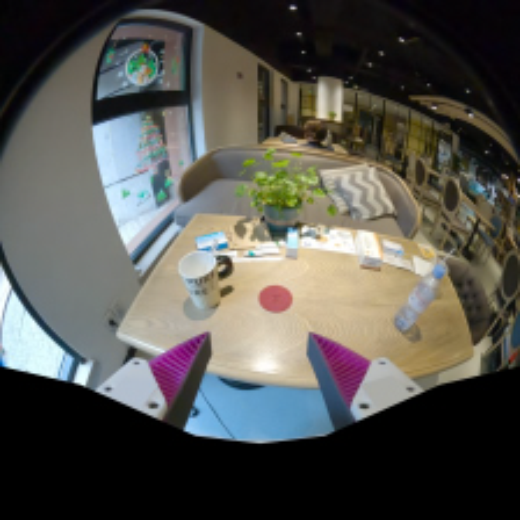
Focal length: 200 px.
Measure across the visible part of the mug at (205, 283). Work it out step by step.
Actual size ≈ 14.0 cm
Opposite edges: (205, 251), (205, 307)
Size in pixels = 307 − 251 = 56 px
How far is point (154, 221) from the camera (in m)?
1.42
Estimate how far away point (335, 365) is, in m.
0.10
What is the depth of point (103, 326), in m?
0.78
